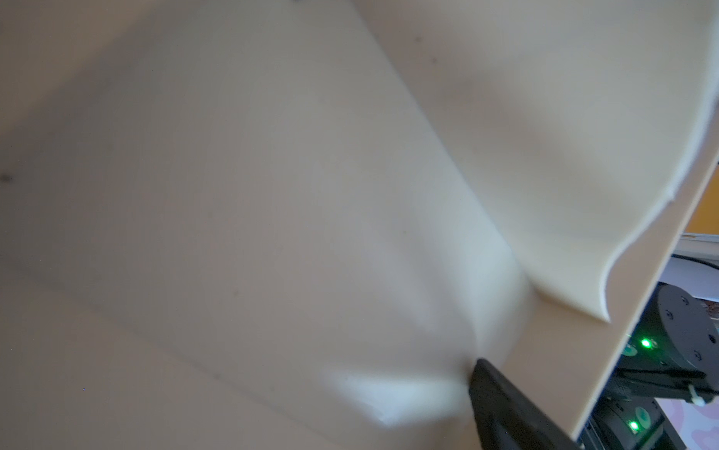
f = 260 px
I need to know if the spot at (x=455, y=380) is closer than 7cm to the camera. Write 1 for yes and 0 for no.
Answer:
0
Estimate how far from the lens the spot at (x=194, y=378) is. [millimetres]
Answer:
60
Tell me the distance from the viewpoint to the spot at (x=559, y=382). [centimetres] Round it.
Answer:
9
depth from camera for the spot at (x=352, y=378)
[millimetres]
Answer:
78
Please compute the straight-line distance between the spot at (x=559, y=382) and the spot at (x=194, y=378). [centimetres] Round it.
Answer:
11
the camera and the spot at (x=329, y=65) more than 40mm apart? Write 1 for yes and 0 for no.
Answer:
1
